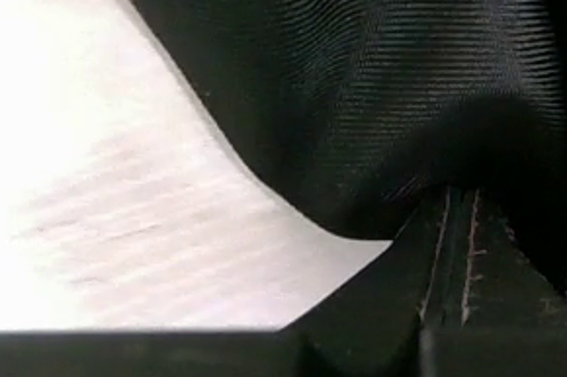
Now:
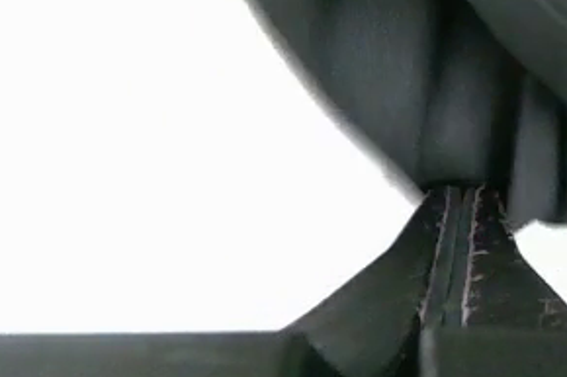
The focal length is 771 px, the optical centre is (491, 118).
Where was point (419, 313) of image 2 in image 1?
on the gripper
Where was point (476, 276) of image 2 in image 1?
on the gripper
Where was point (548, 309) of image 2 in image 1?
on the gripper
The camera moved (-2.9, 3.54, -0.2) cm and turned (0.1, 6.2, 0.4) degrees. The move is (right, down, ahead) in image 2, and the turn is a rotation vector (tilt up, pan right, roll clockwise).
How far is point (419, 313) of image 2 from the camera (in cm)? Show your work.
Match in image 1: it moves with the camera, so can't triangulate
Estimated depth ~ 8.6 cm
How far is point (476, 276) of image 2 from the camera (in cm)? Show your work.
Match in image 1: it moves with the camera, so can't triangulate
Estimated depth ~ 9.8 cm
